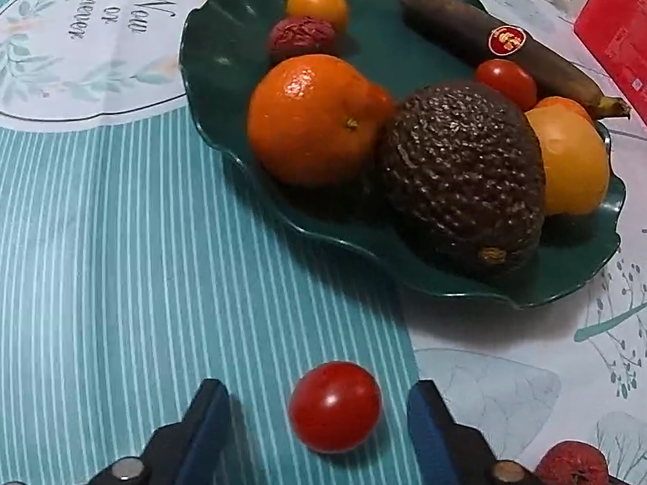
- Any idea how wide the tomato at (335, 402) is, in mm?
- ~26 millimeters.
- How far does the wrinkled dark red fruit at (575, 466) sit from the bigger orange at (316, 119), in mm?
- ~151 millimeters.
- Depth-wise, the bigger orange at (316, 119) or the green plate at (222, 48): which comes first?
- The bigger orange.
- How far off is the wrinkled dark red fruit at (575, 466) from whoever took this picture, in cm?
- ~12.1 centimeters.
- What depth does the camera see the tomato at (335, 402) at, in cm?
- ~11.1 centimeters.
